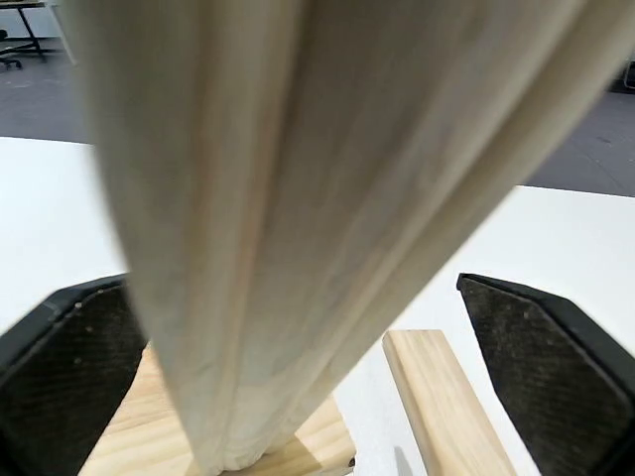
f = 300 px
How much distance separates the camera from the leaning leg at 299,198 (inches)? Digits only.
1.4

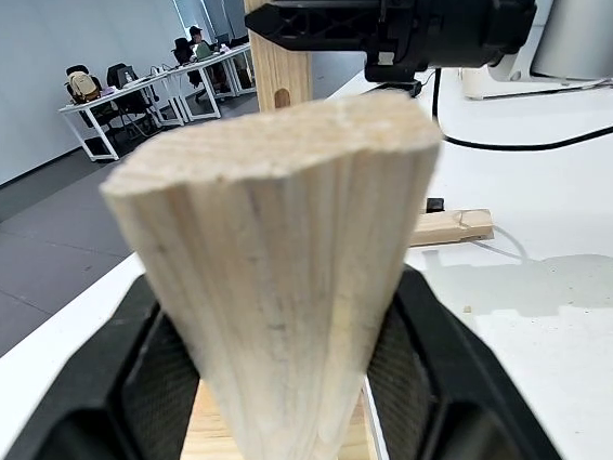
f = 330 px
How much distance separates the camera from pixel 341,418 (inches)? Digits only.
3.7

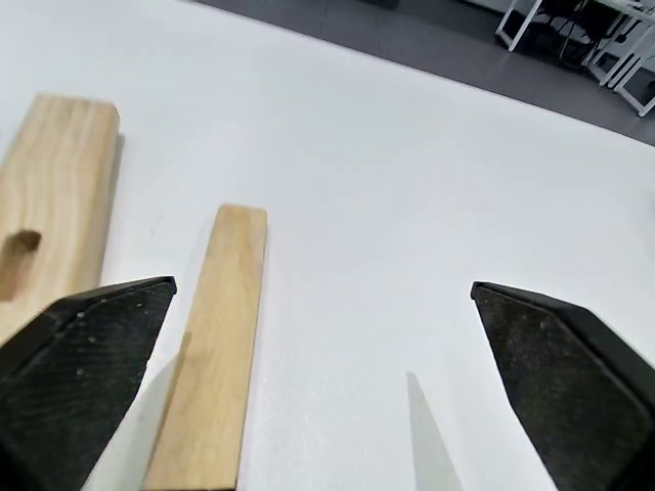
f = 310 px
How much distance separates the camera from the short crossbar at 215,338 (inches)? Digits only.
4.6

